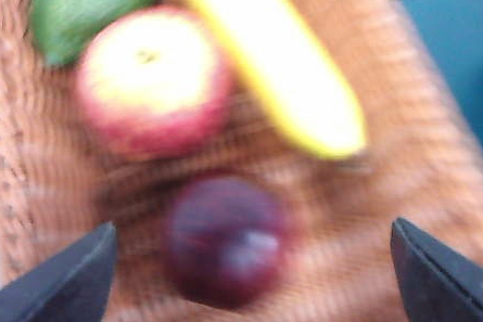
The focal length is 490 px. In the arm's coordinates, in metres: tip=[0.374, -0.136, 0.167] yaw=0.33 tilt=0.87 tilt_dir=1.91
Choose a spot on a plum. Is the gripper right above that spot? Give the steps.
Plum: at (226, 241)
Where the gripper would land: (262, 294)
Offset right in the picture ≈ -0.013 m
Offset up in the picture ≈ 0.016 m
Picture right, in the arm's axes = (cos(yaw), sin(yaw)) = (cos(0.33), sin(0.33)) = (0.946, 0.324)
Picture up, in the arm's axes = (-sin(yaw), cos(yaw)) = (-0.324, 0.946)
Move = offset right × picture right + offset up × picture up = -0.013 × (0.946, 0.324) + 0.016 × (-0.324, 0.946) = (-0.017, 0.011) m
Target = tip + move = (0.374, -0.136) + (-0.017, 0.011) = (0.357, -0.125) m
Length of the move = √((-0.017)² + 0.011²) = 0.02025 m
Lined up (within 0.02 m)? 0.02025 ≥ 0.02, so no
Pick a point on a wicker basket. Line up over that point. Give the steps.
Wicker basket: at (20, 181)
Where the gripper would land: (262, 294)
Offset right in the picture ≈ -0.101 m
Offset up in the picture ≈ 0.044 m
Picture right, in the arm's axes = (cos(yaw), sin(yaw)) = (cos(0.33), sin(0.33)) = (0.946, 0.324)
Picture up, in the arm's axes = (-sin(yaw), cos(yaw)) = (-0.324, 0.946)
Move = offset right × picture right + offset up × picture up = -0.101 × (0.946, 0.324) + 0.044 × (-0.324, 0.946) = (-0.110, 0.009) m
Target = tip + move = (0.374, -0.136) + (-0.110, 0.009) = (0.264, -0.127) m
Length of the move = √((-0.110)² + 0.009²) = 0.110 m
Lined up already (within 0.02 m)? 0.110 ≥ 0.02, so no
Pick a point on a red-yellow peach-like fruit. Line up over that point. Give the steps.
Red-yellow peach-like fruit: at (151, 78)
Where the gripper would land: (262, 294)
Offset right in the picture ≈ -0.046 m
Offset up in the picture ≈ 0.082 m
Picture right, in the arm's axes = (cos(yaw), sin(yaw)) = (cos(0.33), sin(0.33)) = (0.946, 0.324)
Picture up, in the arm's axes = (-sin(yaw), cos(yaw)) = (-0.324, 0.946)
Move = offset right × picture right + offset up × picture up = -0.046 × (0.946, 0.324) + 0.082 × (-0.324, 0.946) = (-0.070, 0.063) m
Target = tip + move = (0.374, -0.136) + (-0.070, 0.063) = (0.304, -0.073) m
Length of the move = √((-0.070)² + 0.063²) = 0.094 m
Lined up already (within 0.02 m)? 0.094 ≥ 0.02, so no
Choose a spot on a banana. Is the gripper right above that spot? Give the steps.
Banana: at (237, 18)
Where the gripper would land: (262, 294)
Offset right in the picture ≈ -0.011 m
Offset up in the picture ≈ 0.128 m
Picture right, in the arm's axes = (cos(yaw), sin(yaw)) = (cos(0.33), sin(0.33)) = (0.946, 0.324)
Picture up, in the arm's axes = (-sin(yaw), cos(yaw)) = (-0.324, 0.946)
Move = offset right × picture right + offset up × picture up = -0.011 × (0.946, 0.324) + 0.128 × (-0.324, 0.946) = (-0.052, 0.118) m
Target = tip + move = (0.374, -0.136) + (-0.052, 0.118) = (0.322, -0.018) m
Length of the move = √((-0.052)² + 0.118²) = 0.129 m
Lined up (within 0.02 m)? 0.129 ≥ 0.02, so no
